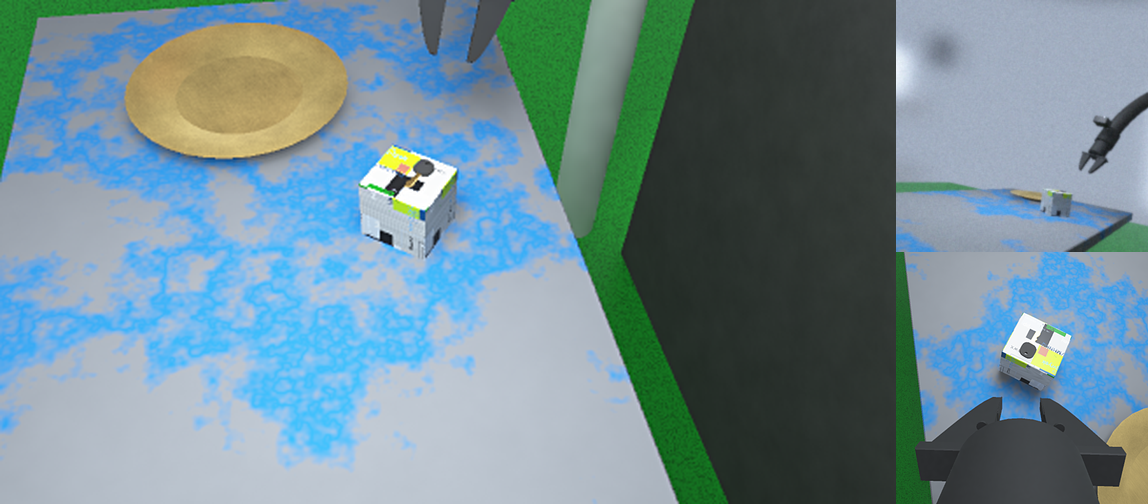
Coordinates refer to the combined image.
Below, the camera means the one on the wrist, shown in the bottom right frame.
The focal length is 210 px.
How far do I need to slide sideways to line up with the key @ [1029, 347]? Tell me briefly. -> About 10 mm to the right, I think.
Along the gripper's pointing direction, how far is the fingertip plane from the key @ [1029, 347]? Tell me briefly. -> That'd be 109 mm.
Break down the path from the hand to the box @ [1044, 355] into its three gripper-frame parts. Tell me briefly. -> The move is 28 mm to the right, 14 mm up and 109 mm forward.
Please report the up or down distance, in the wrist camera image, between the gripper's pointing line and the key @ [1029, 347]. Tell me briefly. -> Target offset 24 mm up.
